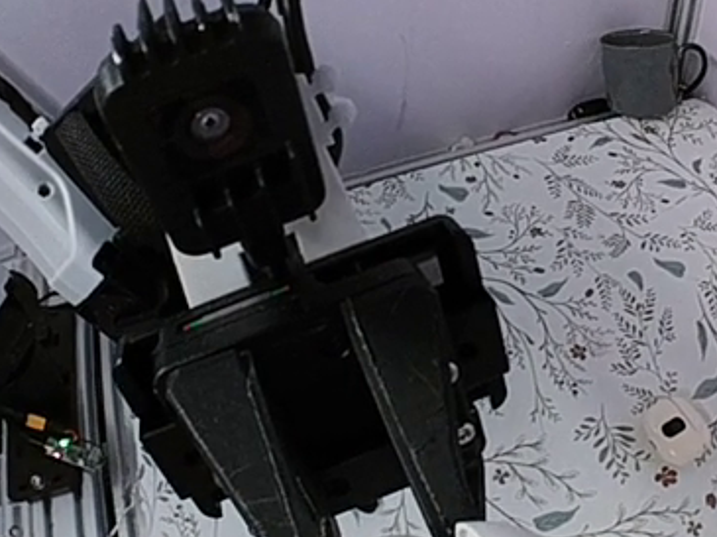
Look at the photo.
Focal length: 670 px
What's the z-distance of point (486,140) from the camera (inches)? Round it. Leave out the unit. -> 30
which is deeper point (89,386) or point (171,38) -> point (89,386)
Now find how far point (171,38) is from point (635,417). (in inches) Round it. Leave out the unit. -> 18
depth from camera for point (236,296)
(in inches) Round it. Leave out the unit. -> 7
